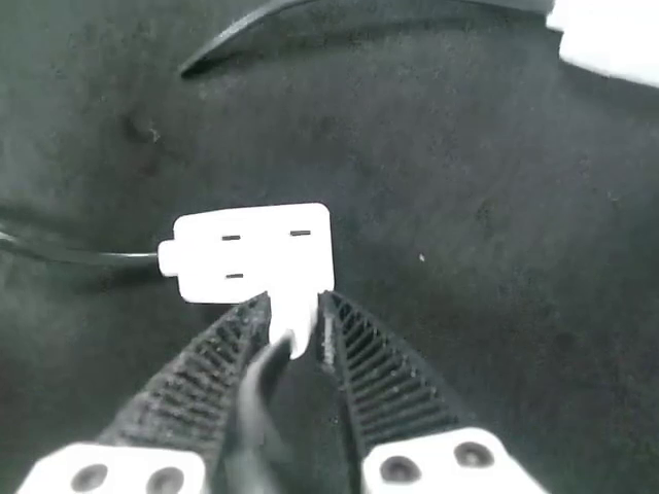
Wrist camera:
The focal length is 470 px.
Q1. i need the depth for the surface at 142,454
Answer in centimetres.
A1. 7.5

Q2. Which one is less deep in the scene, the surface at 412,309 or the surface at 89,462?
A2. surface at 89,462

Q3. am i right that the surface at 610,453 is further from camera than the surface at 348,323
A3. yes

